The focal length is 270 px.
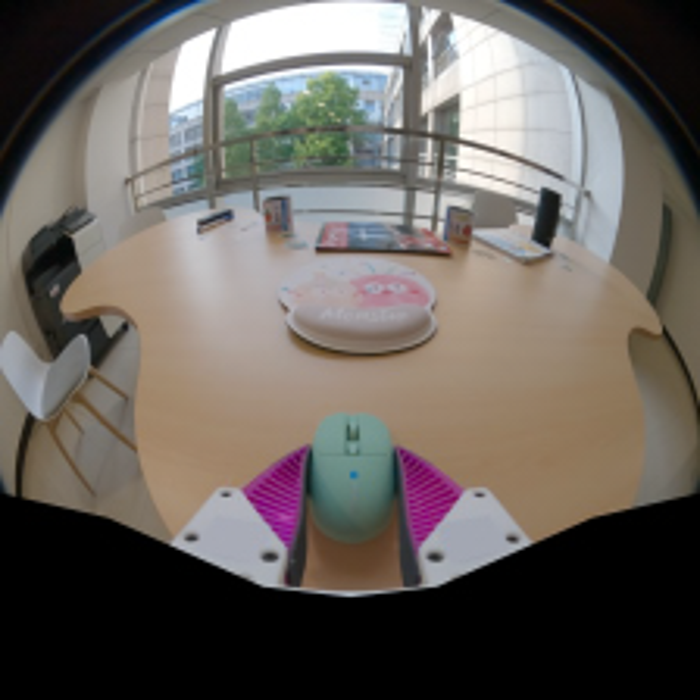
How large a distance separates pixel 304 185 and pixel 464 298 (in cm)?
182.9

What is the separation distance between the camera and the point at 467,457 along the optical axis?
0.198 meters

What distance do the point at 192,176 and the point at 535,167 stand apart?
9.021ft

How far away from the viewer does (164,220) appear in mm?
1201

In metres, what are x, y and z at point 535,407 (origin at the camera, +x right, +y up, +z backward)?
(0.194, -0.061, -0.233)

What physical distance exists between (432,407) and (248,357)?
19.6cm

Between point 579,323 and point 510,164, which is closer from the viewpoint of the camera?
point 579,323

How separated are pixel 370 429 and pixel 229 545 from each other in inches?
3.97

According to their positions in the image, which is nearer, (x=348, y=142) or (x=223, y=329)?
(x=223, y=329)

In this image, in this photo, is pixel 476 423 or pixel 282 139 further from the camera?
pixel 282 139

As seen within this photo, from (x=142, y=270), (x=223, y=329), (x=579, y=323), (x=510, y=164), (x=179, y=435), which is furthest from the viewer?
(x=510, y=164)

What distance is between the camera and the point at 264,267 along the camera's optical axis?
460 millimetres

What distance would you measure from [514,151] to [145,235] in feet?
8.140

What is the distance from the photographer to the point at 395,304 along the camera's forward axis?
0.353 metres

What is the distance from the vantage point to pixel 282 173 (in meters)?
1.680

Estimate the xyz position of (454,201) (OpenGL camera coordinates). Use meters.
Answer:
(0.782, 1.108, -1.733)

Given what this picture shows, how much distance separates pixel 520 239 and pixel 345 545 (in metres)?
0.889

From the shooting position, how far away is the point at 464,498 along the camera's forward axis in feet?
0.306

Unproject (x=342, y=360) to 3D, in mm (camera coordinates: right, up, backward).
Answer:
(-9, -12, -282)

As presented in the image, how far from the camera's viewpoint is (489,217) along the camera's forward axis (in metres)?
1.309

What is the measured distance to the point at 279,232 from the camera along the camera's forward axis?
24.29 inches

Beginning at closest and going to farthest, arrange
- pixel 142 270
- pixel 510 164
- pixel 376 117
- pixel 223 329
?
pixel 223 329
pixel 142 270
pixel 376 117
pixel 510 164

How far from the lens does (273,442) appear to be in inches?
8.22
